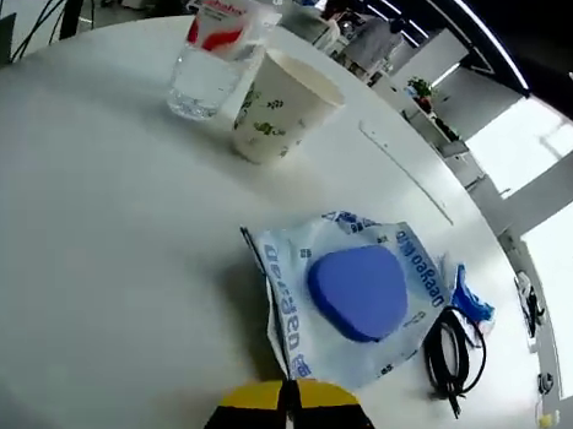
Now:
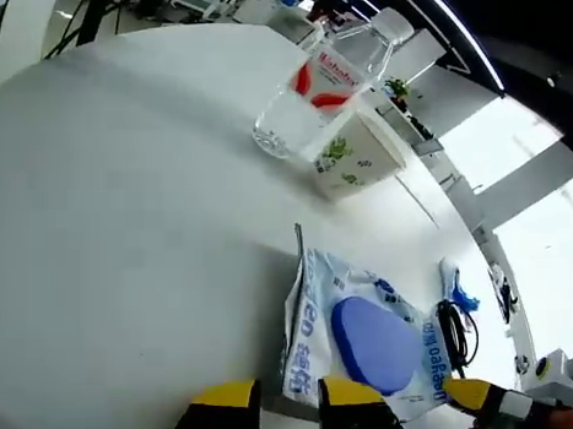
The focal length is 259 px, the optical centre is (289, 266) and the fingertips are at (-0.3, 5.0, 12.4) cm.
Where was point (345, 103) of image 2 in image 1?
[239, 39]
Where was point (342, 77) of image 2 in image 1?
[227, 11]
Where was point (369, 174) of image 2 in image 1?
[287, 118]
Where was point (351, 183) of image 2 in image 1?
[268, 134]
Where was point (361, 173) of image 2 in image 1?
[275, 118]
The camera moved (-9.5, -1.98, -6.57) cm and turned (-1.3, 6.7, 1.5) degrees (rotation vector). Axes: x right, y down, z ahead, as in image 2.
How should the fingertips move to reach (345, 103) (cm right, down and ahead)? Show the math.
Match in image 1: (239, 39)
Lens distortion: too large to triangulate
Depth by eye ≈ 17.7 cm
Right of the camera ≈ 4.5 cm
Down from the camera ≈ -13.2 cm
From the fingertips = (right, down, depth) − fingertips = (4.5, -13.2, 17.7) − (-0.3, 5.0, 12.4) = (4.8, -18.2, 5.3) cm
Between the fingers? no
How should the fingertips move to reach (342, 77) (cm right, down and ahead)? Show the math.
Match in image 1: (227, 11)
Lens distortion: too large to triangulate
Depth by eye ≈ 15.6 cm
Right of the camera ≈ 4.1 cm
Down from the camera ≈ -14.4 cm
From the fingertips = (right, down, depth) − fingertips = (4.1, -14.4, 15.6) − (-0.3, 5.0, 12.4) = (4.4, -19.4, 3.2) cm
Between the fingers? no
